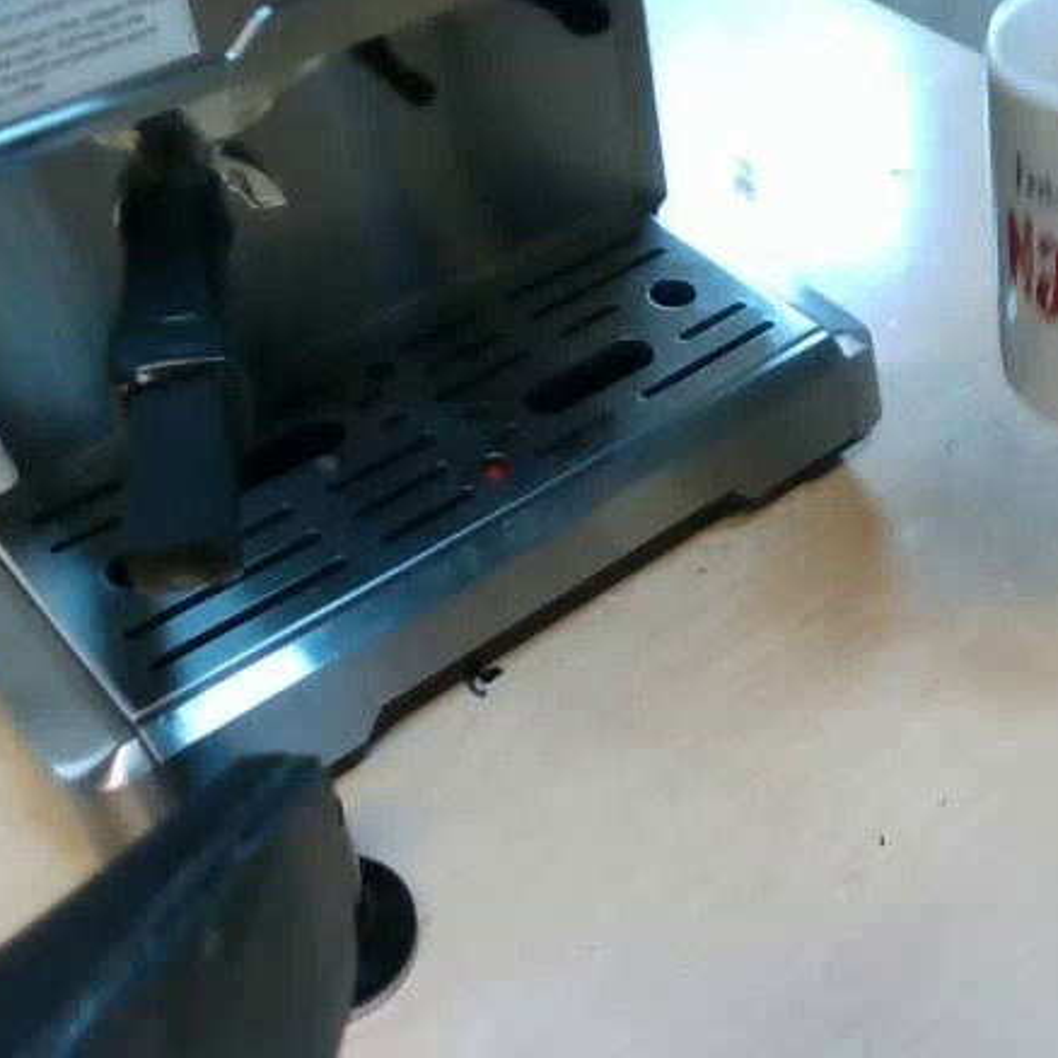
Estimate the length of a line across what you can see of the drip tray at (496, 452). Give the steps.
Actual size ≈ 29.2 cm
Edge pixels: (91, 672), (840, 312)
Size in the image = sqrt((840 - 91)^2 + (672 - 312)^2) = 831 px
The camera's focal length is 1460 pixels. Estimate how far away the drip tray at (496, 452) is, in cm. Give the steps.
Distance = focal length * actual size / size in the image = 1460 * 29.2 / 831 = 51.3 cm
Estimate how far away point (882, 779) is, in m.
0.48
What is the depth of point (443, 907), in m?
0.44
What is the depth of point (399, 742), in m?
0.48
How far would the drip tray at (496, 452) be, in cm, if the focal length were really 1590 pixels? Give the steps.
Distance = focal length * actual size / size in the image = 1590 * 29.2 / 831 = 55.9 cm
